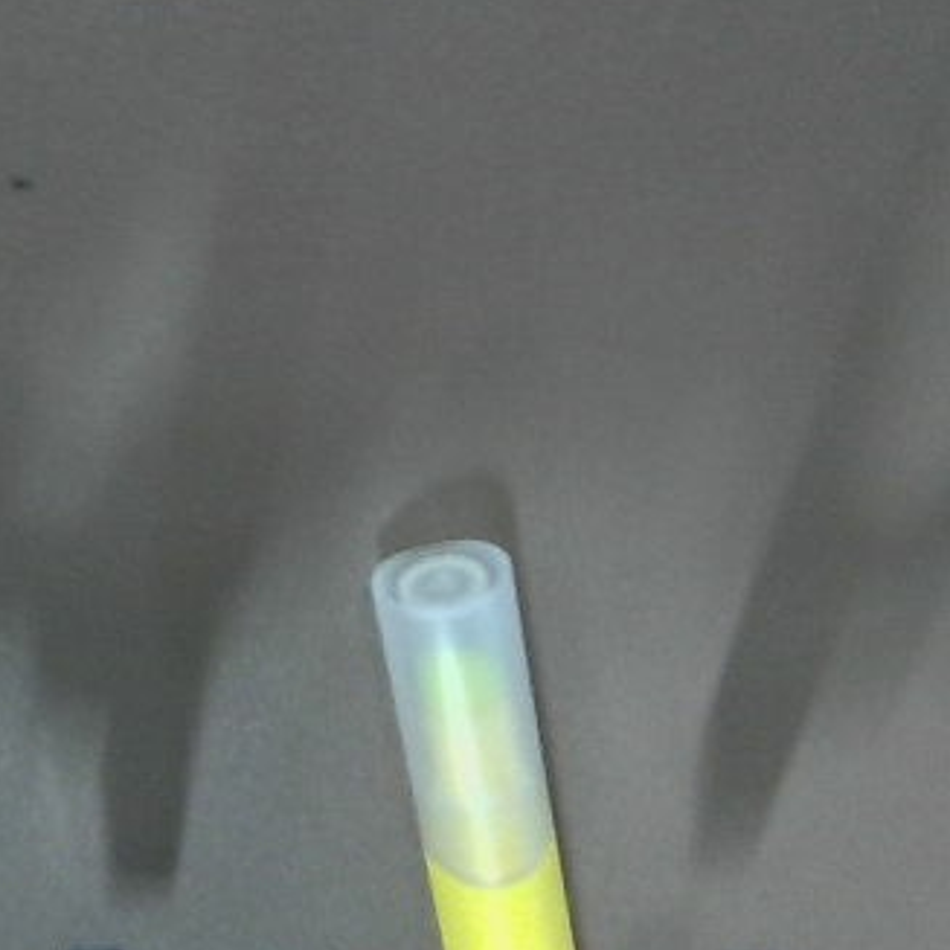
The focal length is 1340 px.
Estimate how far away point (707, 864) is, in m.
0.167
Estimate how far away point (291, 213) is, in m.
0.141
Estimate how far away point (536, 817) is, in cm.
15.3
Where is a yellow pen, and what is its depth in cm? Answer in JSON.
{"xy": [477, 780], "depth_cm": 14.9}
